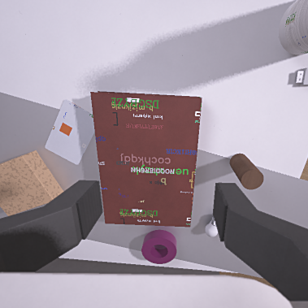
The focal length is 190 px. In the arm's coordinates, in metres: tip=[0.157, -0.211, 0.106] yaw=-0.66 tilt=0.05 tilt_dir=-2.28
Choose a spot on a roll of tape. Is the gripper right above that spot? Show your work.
Roll of tape: pixel (157, 253)
Spot straight below the gripper: (171, 128)
Error right in the picture: about -0.025 m
Error up in the picture: about -0.241 m
Picture right, in the arm's axes = (cos(yaw), sin(yaw)) = (cos(-0.66), sin(-0.66)) = (0.790, -0.613)
Picture up, in the arm's axes = (-sin(yaw), cos(yaw)) = (0.613, 0.790)
Move = error right * picture right + error up * picture up = -0.025 * (0.790, -0.613) + (-0.241) * (0.613, 0.790) = (-0.167, -0.175) m
Target = tip + move = (0.157, -0.211) + (-0.167, -0.175) = (-0.010, -0.386) m
Distance to move = sqrt((-0.167)^2 + (-0.175)^2) = 0.242 m
Lined up (within 0.02 m)? 0.242 >= 0.02, so no
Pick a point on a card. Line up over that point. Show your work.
Card: pixel (71, 132)
Spot straight below the gripper: (171, 128)
Error right in the picture: about -0.149 m
Error up in the picture: about -0.015 m
Picture right, in the arm's axes = (cos(yaw), sin(yaw)) = (cos(-0.66), sin(-0.66)) = (0.790, -0.613)
Picture up, in the arm's axes = (-sin(yaw), cos(yaw)) = (0.613, 0.790)
Move = error right * picture right + error up * picture up = -0.149 * (0.790, -0.613) + (-0.015) * (0.613, 0.790) = (-0.127, 0.079) m
Target = tip + move = (0.157, -0.211) + (-0.127, 0.079) = (0.030, -0.132) m
Distance to move = sqrt((-0.127)^2 + 0.079^2) = 0.150 m
Lined up before moving (within 0.02 m)? 0.150 >= 0.02, so no
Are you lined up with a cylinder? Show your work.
Cylinder: pixel (246, 171)
Spot straight below the gripper: (171, 128)
Error right in the picture: about 0.097 m
Error up in the picture: about -0.045 m
Picture right, in the arm's axes = (cos(yaw), sin(yaw)) = (cos(-0.66), sin(-0.66)) = (0.790, -0.613)
Picture up, in the arm's axes = (-sin(yaw), cos(yaw)) = (0.613, 0.790)
Move = error right * picture right + error up * picture up = 0.097 * (0.790, -0.613) + (-0.045) * (0.613, 0.790) = (0.049, -0.095) m
Target = tip + move = (0.157, -0.211) + (0.049, -0.095) = (0.206, -0.306) m
Distance to move = sqrt(0.049^2 + (-0.095)^2) = 0.107 m
Lined up (within 0.02 m)? 0.107 >= 0.02, so no
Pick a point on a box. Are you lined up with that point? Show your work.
Box: pixel (20, 184)
Spot straight below the gripper: (171, 128)
Error right in the picture: about -0.222 m
Error up in the picture: about -0.087 m
Picture right, in the arm's axes = (cos(yaw), sin(yaw)) = (cos(-0.66), sin(-0.66)) = (0.790, -0.613)
Picture up, in the arm's axes = (-sin(yaw), cos(yaw)) = (0.613, 0.790)
Move = error right * picture right + error up * picture up = -0.222 * (0.790, -0.613) + (-0.087) * (0.613, 0.790) = (-0.229, 0.067) m
Target = tip + move = (0.157, -0.211) + (-0.229, 0.067) = (-0.072, -0.144) m
Distance to move = sqrt((-0.229)^2 + 0.067^2) = 0.239 m
Lined up (within 0.02 m)? 0.239 >= 0.02, so no
